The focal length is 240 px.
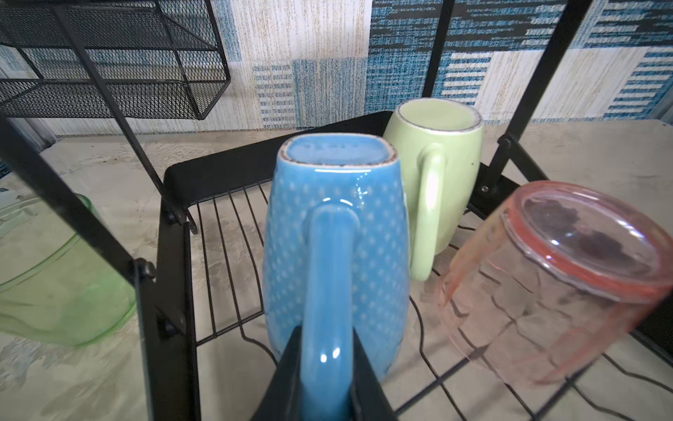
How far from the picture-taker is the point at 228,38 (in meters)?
0.38

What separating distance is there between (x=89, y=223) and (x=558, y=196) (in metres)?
0.22

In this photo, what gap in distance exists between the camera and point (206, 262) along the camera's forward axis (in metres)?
0.21

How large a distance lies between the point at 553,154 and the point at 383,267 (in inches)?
16.80

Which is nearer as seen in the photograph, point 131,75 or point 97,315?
point 97,315

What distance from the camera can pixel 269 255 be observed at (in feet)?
0.32

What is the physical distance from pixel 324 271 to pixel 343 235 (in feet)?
0.04

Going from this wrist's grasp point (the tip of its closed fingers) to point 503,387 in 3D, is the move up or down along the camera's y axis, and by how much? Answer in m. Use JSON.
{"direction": "down", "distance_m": 0.059}

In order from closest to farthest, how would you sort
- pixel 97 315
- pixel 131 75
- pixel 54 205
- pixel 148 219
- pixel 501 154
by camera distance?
pixel 54 205, pixel 97 315, pixel 501 154, pixel 148 219, pixel 131 75

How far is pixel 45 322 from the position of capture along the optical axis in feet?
0.50

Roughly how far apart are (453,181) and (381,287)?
0.10 meters

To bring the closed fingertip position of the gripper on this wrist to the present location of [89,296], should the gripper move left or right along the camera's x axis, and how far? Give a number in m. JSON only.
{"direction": "left", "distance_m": 0.165}

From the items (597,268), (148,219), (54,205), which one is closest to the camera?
(54,205)

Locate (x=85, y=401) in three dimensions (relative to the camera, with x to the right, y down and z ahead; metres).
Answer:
(-0.166, 0.128, 0.162)

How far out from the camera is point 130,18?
1.087 ft

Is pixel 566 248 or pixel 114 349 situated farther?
pixel 114 349

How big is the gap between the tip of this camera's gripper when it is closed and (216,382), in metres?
0.11

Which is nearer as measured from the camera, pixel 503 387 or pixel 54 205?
pixel 54 205

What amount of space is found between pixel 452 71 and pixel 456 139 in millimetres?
345

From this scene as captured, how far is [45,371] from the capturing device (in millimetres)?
175

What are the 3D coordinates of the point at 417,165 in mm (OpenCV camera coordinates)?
(63, -26, 162)

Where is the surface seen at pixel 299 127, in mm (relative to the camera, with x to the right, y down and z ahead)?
(-52, -143, 469)

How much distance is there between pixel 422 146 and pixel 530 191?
0.205 feet

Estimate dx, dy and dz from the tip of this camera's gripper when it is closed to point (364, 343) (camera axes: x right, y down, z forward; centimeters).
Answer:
(1.6, 0.3, 0.1)

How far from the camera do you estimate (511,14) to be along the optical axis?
0.36 metres

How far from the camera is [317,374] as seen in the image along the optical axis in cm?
6.2

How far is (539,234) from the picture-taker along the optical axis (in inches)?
4.26
